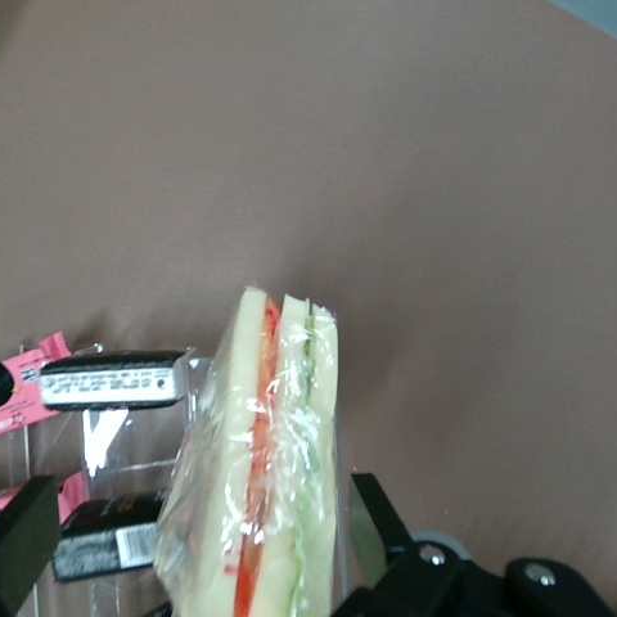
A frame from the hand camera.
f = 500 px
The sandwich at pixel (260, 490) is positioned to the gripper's right.
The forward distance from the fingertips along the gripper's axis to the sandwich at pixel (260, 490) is 1.5 cm.
